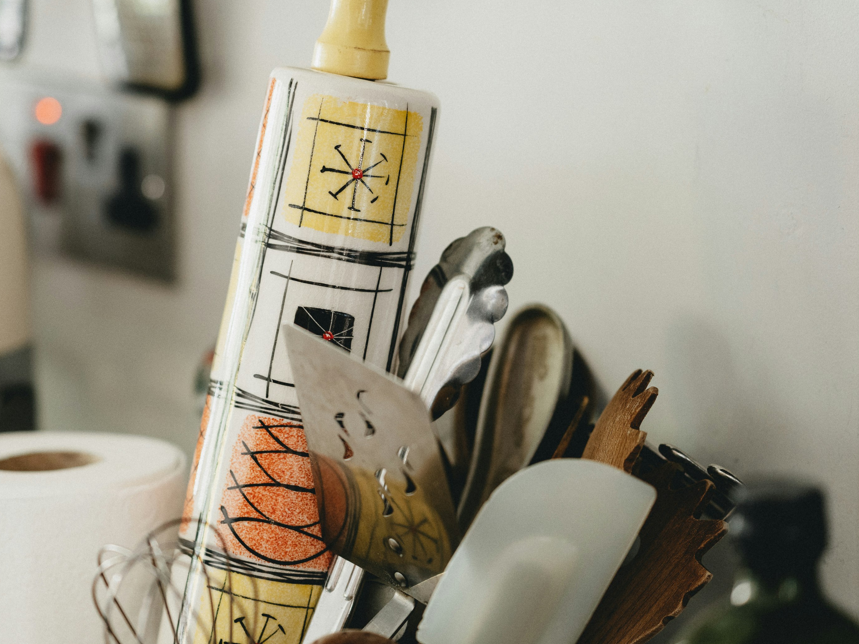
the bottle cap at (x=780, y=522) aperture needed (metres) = 0.029
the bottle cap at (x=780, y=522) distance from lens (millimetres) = 529
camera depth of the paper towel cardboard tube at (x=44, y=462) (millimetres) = 780
